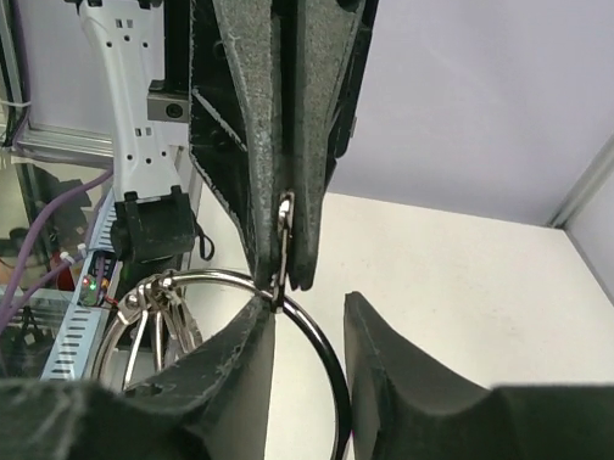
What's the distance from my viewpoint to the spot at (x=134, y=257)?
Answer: 0.495 meters
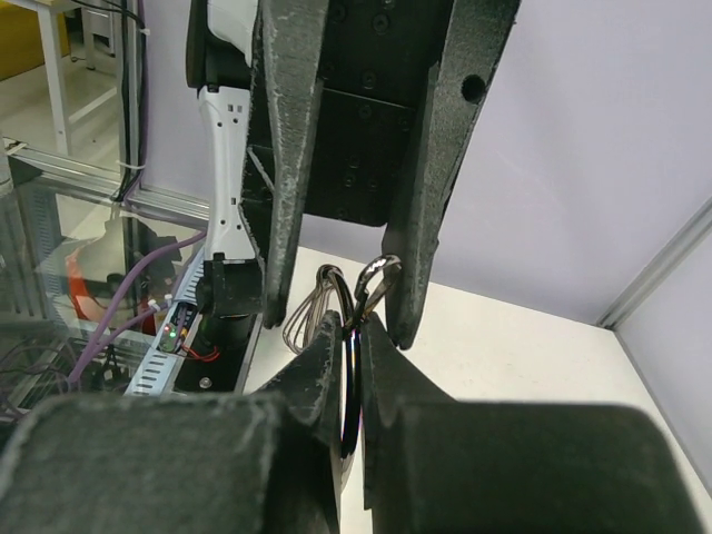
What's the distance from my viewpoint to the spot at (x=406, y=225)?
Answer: 0.126 meters
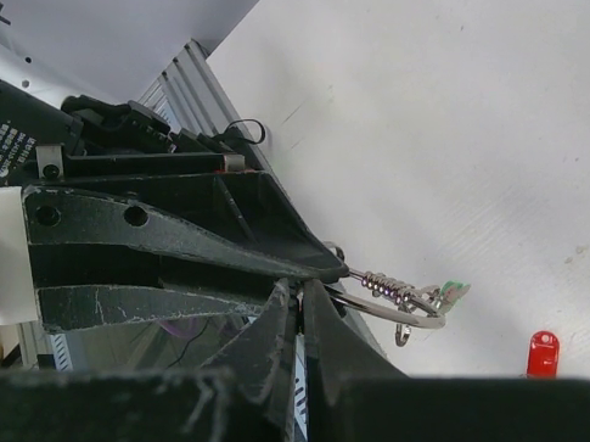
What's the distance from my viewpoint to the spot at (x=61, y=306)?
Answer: 0.191 meters
